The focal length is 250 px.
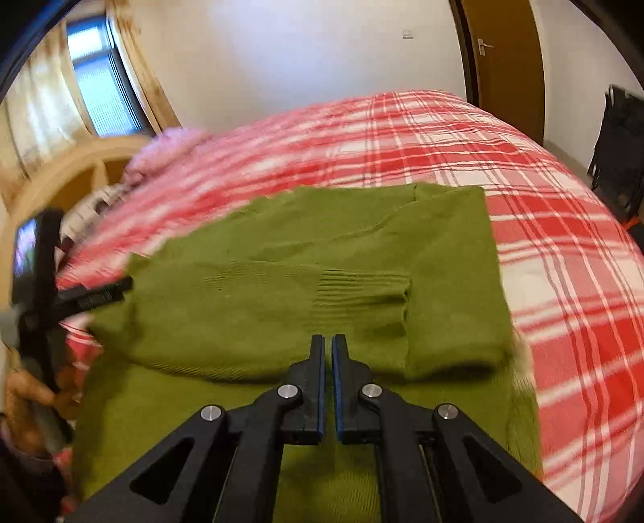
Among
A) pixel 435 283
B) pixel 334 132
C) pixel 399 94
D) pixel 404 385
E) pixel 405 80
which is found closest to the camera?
pixel 404 385

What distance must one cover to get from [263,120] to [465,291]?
52.10 inches

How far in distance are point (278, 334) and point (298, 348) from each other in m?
0.02

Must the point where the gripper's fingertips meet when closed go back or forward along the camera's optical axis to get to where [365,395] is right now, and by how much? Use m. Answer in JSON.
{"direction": "back", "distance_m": 0.059}

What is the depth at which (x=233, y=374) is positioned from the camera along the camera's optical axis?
0.14 metres

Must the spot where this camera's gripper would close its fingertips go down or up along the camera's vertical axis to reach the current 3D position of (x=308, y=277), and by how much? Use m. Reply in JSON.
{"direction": "up", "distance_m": 0.036}

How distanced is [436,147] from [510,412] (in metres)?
0.36

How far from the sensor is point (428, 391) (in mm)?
111

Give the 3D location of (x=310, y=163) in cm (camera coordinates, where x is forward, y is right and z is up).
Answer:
(37.6, -2.2, 18.7)

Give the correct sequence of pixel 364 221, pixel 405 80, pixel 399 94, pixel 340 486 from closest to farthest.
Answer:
1. pixel 340 486
2. pixel 364 221
3. pixel 399 94
4. pixel 405 80

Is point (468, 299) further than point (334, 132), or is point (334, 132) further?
point (334, 132)

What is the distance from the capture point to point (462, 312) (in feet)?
0.40

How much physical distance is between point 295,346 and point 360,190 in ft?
0.59

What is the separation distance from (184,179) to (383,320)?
75.8 cm

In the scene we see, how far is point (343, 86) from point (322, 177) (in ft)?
6.24

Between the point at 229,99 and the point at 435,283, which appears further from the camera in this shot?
the point at 229,99

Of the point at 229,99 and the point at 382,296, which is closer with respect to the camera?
the point at 382,296

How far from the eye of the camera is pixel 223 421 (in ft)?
0.19

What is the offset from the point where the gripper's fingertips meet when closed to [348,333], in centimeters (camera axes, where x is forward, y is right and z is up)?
(1.2, 1.3, 0.3)

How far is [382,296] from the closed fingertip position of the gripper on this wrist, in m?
0.05

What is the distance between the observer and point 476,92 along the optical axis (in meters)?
1.30

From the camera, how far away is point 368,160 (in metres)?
0.33

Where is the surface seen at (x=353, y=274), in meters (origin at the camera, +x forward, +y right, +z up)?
(0.172, 0.020, 0.001)

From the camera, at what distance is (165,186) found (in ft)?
2.27

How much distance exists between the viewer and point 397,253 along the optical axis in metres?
0.17

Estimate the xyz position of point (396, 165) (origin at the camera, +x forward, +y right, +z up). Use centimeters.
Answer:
(30.1, 9.7, 15.0)

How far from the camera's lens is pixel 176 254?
28.4 centimetres
